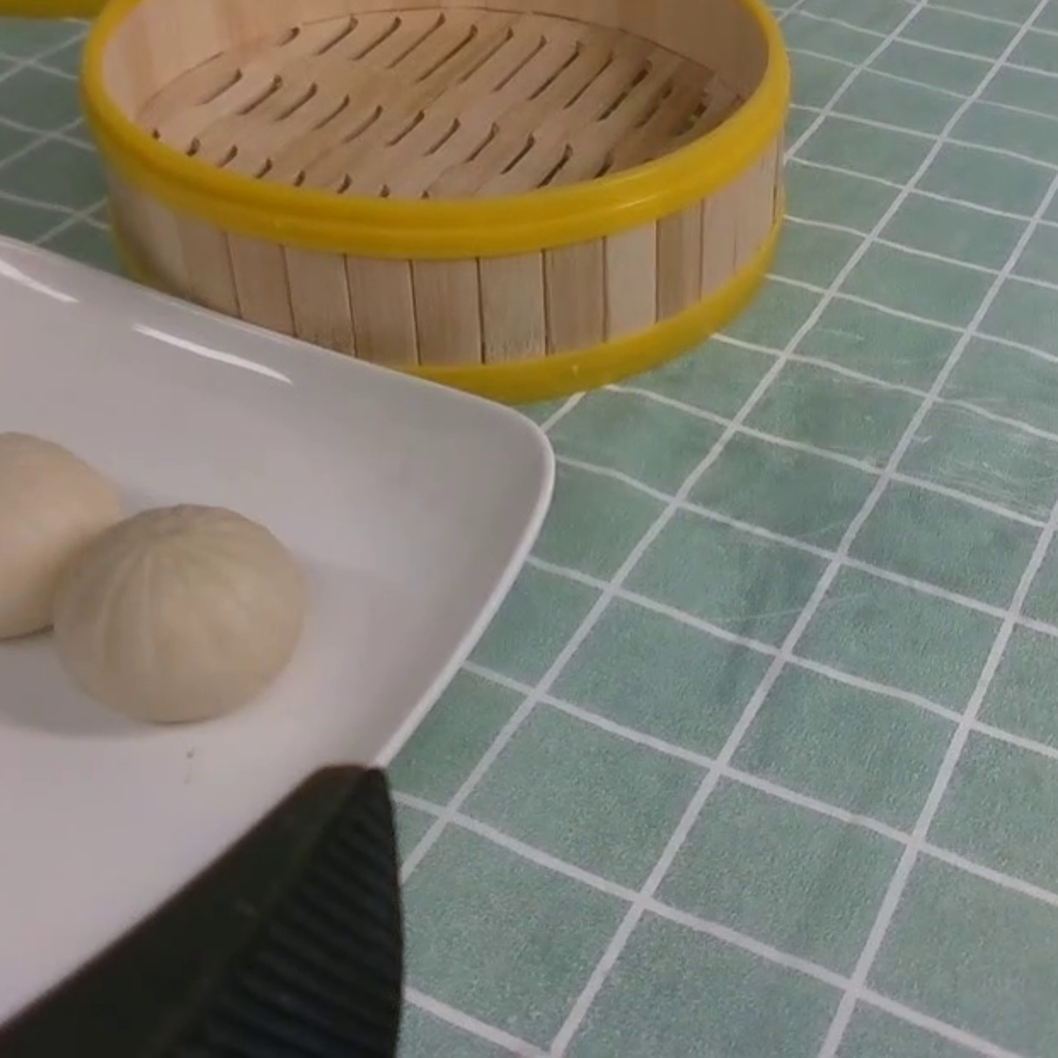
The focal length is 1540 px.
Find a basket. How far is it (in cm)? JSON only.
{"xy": [438, 101], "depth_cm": 55.2}
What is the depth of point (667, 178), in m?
0.443
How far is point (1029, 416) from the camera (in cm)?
46.8
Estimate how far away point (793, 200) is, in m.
0.563
